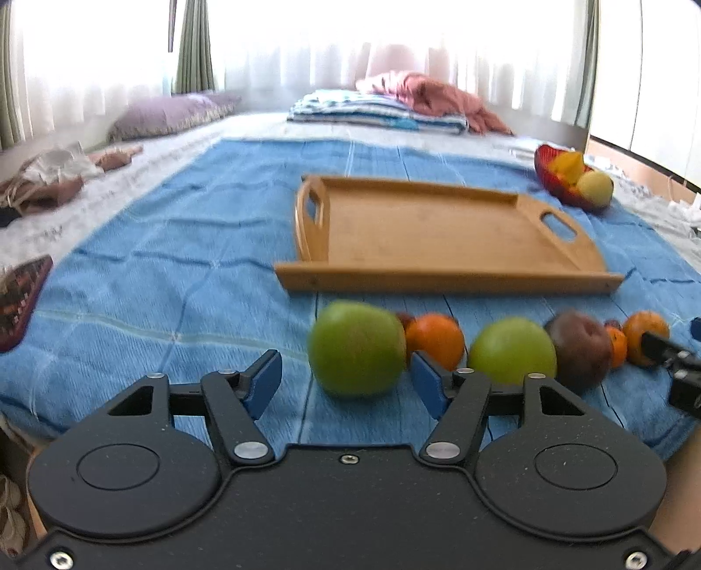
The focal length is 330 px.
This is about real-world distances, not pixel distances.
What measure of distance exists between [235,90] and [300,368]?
182.0 cm

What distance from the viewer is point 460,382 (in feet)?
0.321

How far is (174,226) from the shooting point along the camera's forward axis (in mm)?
361

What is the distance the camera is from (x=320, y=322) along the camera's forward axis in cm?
17.6

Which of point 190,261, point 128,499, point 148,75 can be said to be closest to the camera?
point 128,499

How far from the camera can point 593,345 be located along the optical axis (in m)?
0.169

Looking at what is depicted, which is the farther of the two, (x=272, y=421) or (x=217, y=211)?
(x=217, y=211)

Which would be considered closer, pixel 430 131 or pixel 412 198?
pixel 412 198

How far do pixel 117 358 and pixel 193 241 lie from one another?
179mm

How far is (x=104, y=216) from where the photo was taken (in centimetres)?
39.1

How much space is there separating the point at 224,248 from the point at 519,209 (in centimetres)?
42.9

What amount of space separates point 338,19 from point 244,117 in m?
0.734

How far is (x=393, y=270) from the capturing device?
10.18 inches

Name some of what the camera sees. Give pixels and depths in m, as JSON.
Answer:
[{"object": "dark red apple", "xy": [578, 348], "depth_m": 0.172}, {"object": "pink cloth", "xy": [438, 94], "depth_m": 1.086}, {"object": "purple pillow", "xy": [171, 112], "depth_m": 1.051}, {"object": "empty wooden tray", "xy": [438, 228], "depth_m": 0.376}, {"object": "green apple", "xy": [357, 348], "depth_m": 0.163}]

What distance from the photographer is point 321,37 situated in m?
1.376

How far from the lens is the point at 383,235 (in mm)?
351

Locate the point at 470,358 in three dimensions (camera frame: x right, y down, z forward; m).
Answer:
(0.071, 0.048, 0.178)

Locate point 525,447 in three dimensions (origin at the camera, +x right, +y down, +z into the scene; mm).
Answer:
(38, 37, 55)
